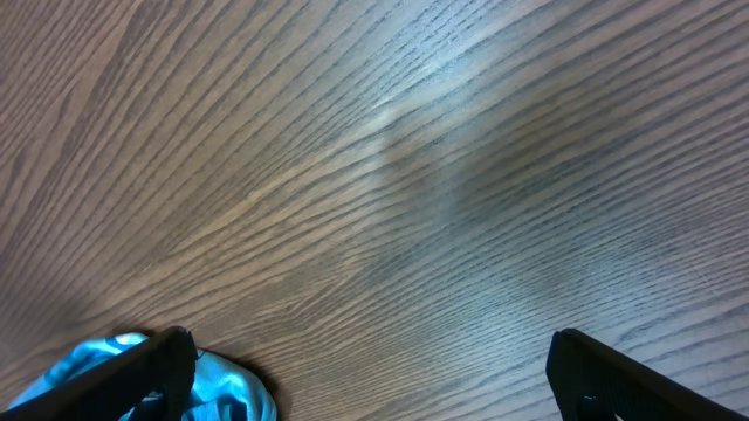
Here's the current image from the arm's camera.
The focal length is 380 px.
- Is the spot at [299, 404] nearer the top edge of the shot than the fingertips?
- no
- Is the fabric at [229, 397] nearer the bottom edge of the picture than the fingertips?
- yes
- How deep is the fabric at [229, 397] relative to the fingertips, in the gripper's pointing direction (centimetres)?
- 11.8 centimetres
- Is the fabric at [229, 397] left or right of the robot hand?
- left
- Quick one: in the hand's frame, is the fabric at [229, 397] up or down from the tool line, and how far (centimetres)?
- down by 16.5 centimetres
